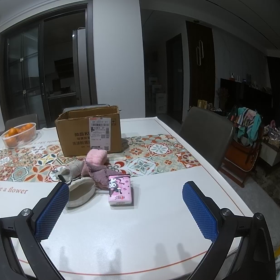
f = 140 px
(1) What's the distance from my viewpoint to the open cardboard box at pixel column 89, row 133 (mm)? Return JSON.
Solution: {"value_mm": 472}
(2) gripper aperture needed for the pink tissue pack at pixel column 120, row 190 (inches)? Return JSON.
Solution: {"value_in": 2.0}
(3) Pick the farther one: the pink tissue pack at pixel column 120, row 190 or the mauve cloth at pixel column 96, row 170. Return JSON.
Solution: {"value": "mauve cloth"}
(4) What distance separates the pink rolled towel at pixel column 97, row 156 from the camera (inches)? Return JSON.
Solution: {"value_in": 16.0}
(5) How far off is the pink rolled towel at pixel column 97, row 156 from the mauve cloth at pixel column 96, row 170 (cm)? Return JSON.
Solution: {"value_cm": 5.3}
